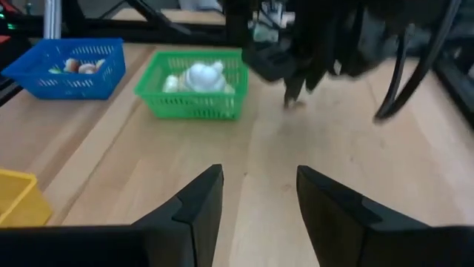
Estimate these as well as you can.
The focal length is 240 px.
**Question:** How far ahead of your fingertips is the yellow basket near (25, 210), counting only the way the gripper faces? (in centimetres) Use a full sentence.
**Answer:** Projected onto the approach axis, the distance from the fingertips to the yellow basket near (25, 210) comes to 8.9 centimetres.

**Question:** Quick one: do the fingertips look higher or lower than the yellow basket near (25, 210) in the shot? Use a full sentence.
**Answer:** In the shot, the fingertips appear higher than the yellow basket near (25, 210).

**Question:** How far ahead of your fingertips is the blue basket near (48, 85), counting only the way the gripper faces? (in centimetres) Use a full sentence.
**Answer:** Projected onto the approach axis, the distance from the fingertips to the blue basket near (48, 85) comes to 28.4 centimetres.

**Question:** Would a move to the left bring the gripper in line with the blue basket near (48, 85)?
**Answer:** yep

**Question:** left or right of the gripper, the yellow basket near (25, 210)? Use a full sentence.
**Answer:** With the gripper as reference, the yellow basket near (25, 210) sits to the left.

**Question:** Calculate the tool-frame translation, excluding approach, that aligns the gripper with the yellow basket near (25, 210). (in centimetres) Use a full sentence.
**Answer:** To center the yellow basket near (25, 210) on the tool axis, the gripper moves 21.2 centimetres left and 9.0 centimetres down.

